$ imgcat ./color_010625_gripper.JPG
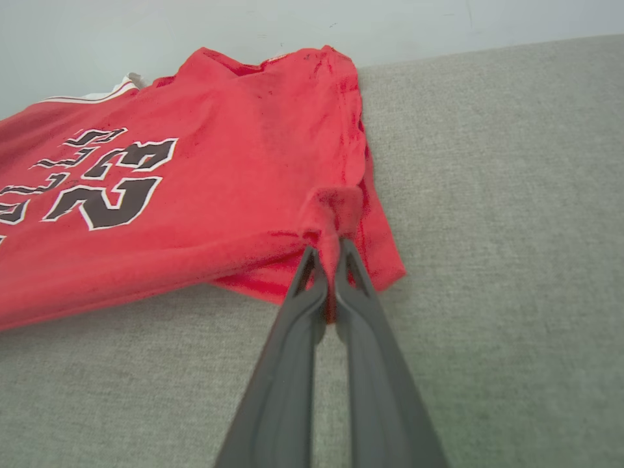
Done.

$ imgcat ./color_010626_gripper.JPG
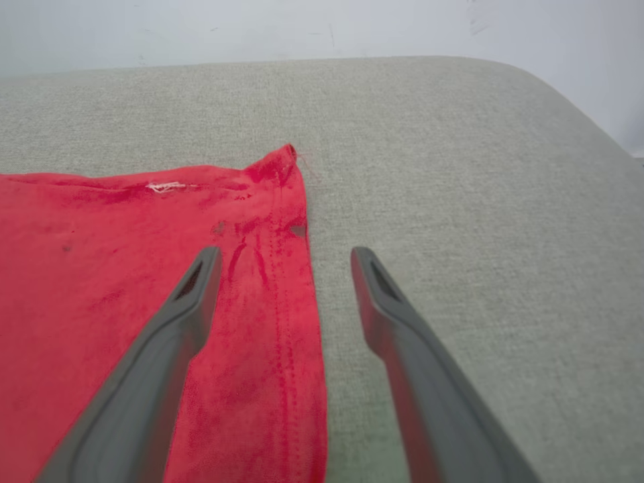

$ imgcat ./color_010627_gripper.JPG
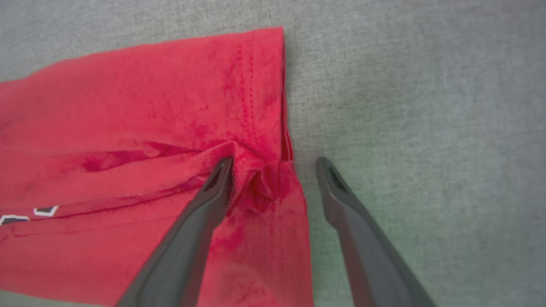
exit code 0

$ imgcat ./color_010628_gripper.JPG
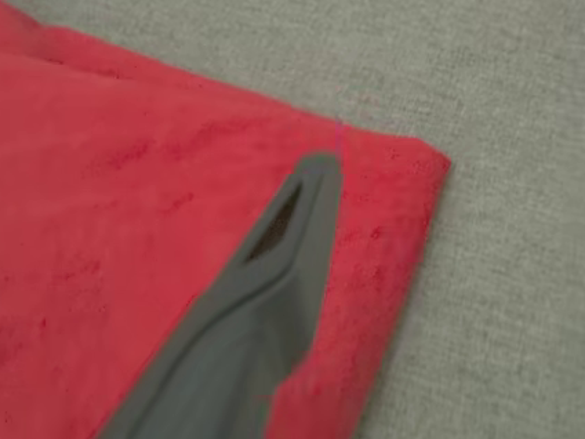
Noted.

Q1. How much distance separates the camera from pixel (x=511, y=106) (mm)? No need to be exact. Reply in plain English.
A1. It's about 212 mm away.

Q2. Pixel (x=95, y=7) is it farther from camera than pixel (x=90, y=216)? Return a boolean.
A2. true

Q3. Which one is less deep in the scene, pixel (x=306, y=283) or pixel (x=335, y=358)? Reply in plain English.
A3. Looks like pixel (x=306, y=283).

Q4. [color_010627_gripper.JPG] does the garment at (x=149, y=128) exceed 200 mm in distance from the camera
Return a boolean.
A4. false

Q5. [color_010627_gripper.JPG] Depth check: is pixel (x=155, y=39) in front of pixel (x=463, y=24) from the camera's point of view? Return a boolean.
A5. false

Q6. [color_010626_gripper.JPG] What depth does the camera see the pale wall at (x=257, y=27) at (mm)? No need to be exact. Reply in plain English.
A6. Estimated at 435 mm.

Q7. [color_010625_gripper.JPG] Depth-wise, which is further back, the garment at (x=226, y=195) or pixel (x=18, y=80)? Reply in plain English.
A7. My answer is pixel (x=18, y=80).

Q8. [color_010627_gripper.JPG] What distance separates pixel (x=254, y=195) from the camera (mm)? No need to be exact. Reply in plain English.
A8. Pixel (x=254, y=195) sits about 101 mm away.

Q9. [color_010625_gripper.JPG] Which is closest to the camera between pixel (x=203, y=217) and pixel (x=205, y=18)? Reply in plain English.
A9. Looks like pixel (x=203, y=217).

